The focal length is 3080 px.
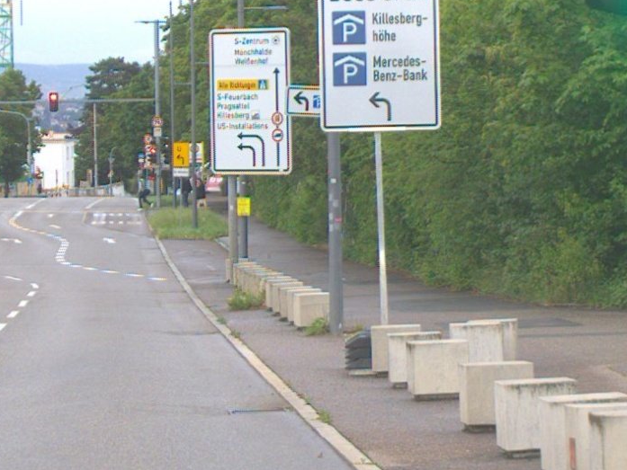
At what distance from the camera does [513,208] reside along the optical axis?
177 ft

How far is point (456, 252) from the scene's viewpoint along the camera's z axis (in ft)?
201

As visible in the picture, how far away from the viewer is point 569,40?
48.3 metres

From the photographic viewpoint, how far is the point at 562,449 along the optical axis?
20.6 m

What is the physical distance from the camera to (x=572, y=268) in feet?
158
